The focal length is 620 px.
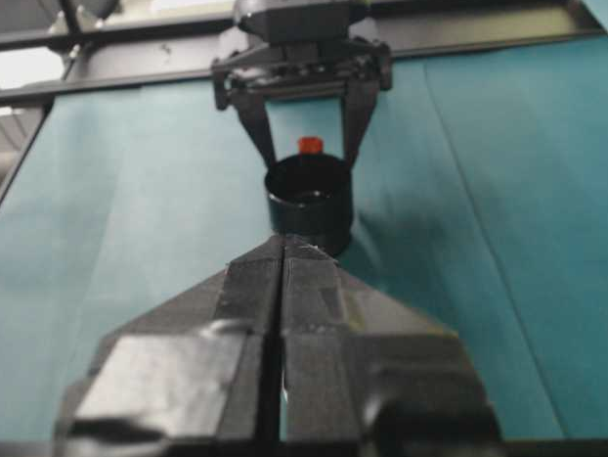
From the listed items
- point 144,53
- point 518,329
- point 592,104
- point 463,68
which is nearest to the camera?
point 518,329

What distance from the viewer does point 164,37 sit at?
92.9cm

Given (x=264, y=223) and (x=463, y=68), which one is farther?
(x=463, y=68)

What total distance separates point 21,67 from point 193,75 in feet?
0.92

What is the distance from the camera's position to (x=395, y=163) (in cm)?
61.3

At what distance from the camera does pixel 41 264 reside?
543mm

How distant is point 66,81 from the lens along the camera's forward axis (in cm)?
82.7

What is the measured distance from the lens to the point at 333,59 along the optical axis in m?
0.46

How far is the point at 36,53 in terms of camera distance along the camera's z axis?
0.93 m

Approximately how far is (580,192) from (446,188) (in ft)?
0.40

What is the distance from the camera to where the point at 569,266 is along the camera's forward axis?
18.93 inches

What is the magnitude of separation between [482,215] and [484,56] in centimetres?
33.2

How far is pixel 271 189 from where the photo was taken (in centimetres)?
50.1

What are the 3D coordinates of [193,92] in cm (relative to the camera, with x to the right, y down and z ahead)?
(-13.9, -17.1, 77.8)

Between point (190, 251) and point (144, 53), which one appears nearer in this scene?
point (190, 251)

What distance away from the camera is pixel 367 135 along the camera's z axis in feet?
2.17

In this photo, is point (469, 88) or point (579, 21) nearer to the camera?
point (469, 88)

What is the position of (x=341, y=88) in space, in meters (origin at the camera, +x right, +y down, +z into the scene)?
(0.029, -0.109, 0.481)

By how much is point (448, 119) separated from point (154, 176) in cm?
31.9

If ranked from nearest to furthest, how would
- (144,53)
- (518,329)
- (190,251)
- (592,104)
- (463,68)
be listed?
(518,329) → (190,251) → (592,104) → (463,68) → (144,53)

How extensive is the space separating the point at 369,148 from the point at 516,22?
1.228 ft

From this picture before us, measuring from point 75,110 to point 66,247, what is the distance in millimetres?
277

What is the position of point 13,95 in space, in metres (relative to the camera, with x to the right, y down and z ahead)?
(-0.377, -0.173, 0.800)
